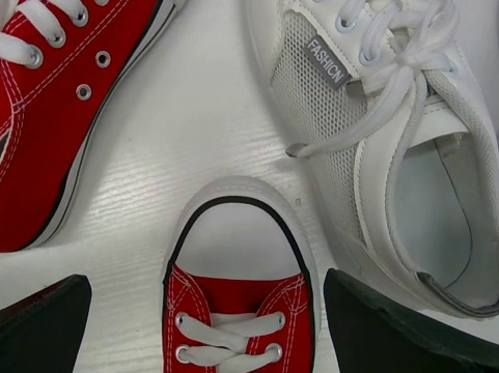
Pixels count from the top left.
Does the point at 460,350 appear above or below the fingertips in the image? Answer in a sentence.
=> The point at 460,350 appears below the fingertips in the image.
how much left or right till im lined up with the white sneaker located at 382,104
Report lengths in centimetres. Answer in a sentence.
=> The left-right offset of the white sneaker located at 382,104 with respect to the end effector is 7.0 centimeters to the right.
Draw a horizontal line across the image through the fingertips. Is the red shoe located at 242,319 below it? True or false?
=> True.
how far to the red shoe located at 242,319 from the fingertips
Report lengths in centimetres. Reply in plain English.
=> Straight-line range from the fingertips to the red shoe located at 242,319: 6.5 centimeters.
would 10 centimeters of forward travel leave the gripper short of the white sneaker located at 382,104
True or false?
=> False
